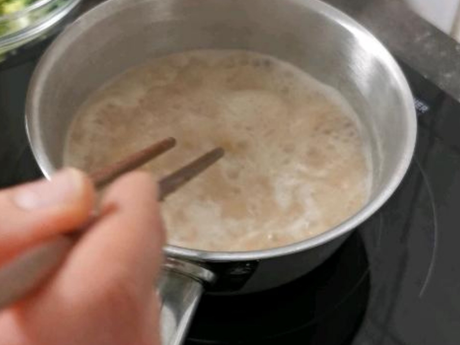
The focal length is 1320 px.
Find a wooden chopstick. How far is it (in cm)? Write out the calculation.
Pixel: (131, 162)
Endpoints: (92, 181), (174, 140)
Apparent span = √((174 − 92)² + (181 − 140)²) = 92 px
Physical span ≈ 3.9 cm
Distance from the camera = focal length × physical span / apparent span = 1320 × 3.9 / 92 = 56.0 cm
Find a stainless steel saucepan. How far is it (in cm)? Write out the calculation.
Pixel: (230, 28)
Endpoints: (56, 40), (414, 144)
Apparent span = √((414 − 56)² + (144 − 40)²) = 373 px
Physical span ≈ 18.8 cm
Distance from the camera = focal length × physical span / apparent span = 1320 × 18.8 / 373 = 66.5 cm
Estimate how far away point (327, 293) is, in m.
0.619
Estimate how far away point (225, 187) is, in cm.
65.1
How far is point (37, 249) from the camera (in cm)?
46.4
